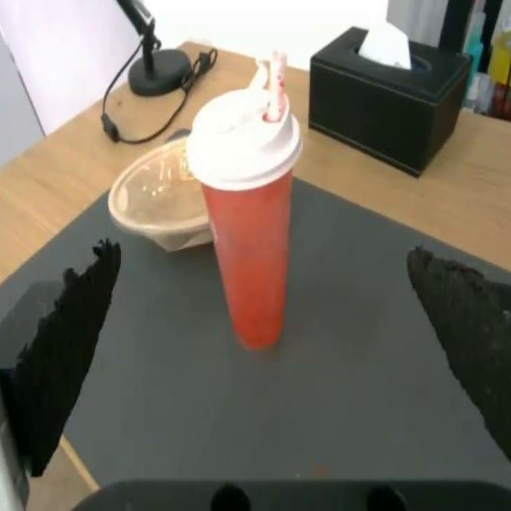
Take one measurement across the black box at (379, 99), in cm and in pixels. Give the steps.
True size ≈ 22.3 cm
Edges: (310, 81), (456, 120)
Apparent size = √((456 − 310)² + (120 − 81)²) = 151 px
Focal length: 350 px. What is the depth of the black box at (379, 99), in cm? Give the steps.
Distance from the camera = focal length × true size / apparent size = 350 × 22.3 / 151 = 51.7 cm
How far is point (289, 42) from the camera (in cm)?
75.9
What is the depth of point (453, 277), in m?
0.099
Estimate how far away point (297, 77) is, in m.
0.738
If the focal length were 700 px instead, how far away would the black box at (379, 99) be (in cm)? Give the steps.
Distance from the camera = focal length × true size / apparent size = 700 × 22.3 / 151 = 103.4 cm
